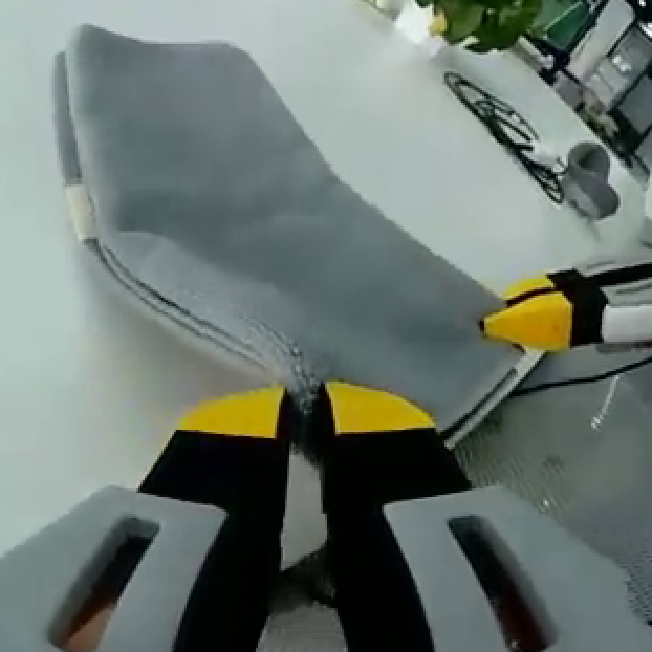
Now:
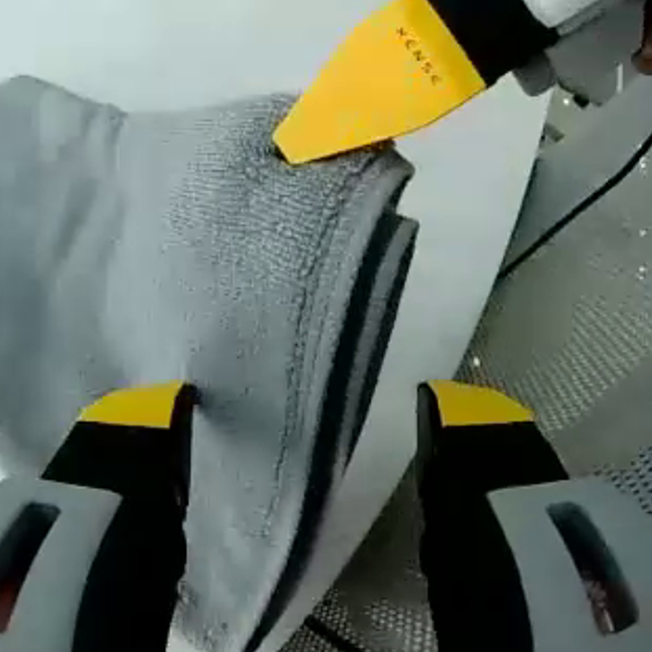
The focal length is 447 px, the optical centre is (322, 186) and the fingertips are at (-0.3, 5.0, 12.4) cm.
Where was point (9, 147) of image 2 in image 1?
[224, 106]
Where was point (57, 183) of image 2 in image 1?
[261, 166]
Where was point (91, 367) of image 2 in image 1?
[253, 319]
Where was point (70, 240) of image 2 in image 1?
[263, 215]
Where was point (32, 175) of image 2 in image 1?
[240, 141]
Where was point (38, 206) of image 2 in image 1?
[240, 169]
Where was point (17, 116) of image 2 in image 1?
[237, 87]
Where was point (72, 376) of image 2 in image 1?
[230, 314]
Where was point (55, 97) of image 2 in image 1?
[272, 99]
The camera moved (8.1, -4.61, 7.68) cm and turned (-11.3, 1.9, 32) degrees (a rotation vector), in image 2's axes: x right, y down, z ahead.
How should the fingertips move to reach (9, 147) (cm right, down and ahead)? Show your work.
Same point in image 1: (224, 106)
Lens distortion: too large to triangulate
Estimated depth ≈ 23.6 cm
Right of the camera ≈ -20.2 cm
Down from the camera ≈ -2.5 cm
Offset = (right, down, depth) − fingertips = (-20.2, -2.5, 23.6) − (-0.3, 5.0, 12.4) = (-19.9, -7.5, 11.2) cm
Would closing now pinch that exact spot? no
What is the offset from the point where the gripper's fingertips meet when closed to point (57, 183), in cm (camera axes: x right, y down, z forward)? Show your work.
Same point in image 1: (261, 166)
Lens distortion: too large to triangulate
Estimated depth ≈ 22.4 cm
Right of the camera ≈ -15.2 cm
Down from the camera ≈ -0.1 cm
Offset = (right, down, depth) − fingertips = (-15.2, -0.1, 22.4) − (-0.3, 5.0, 12.4) = (-14.9, -5.1, 10.0) cm
Would closing now pinch that exact spot? no
